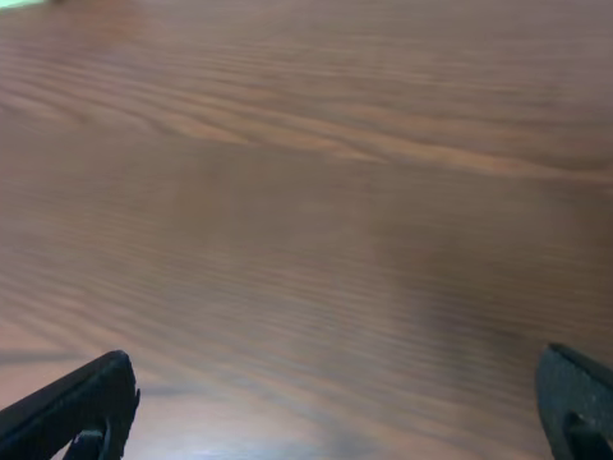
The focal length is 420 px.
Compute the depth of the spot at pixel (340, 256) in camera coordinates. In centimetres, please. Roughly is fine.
Measured from the camera, the spot at pixel (340, 256) is 27cm away.
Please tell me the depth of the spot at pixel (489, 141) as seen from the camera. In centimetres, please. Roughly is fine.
The estimated depth of the spot at pixel (489, 141) from the camera is 28cm.
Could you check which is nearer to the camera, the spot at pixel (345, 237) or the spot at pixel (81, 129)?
Between the spot at pixel (345, 237) and the spot at pixel (81, 129), the lens is nearest to the spot at pixel (345, 237).
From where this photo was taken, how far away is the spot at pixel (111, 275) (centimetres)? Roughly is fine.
The camera's distance to the spot at pixel (111, 275) comes out to 30cm.
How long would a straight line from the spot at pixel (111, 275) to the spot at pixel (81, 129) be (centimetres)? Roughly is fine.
The spot at pixel (111, 275) and the spot at pixel (81, 129) sit about 15cm from each other.
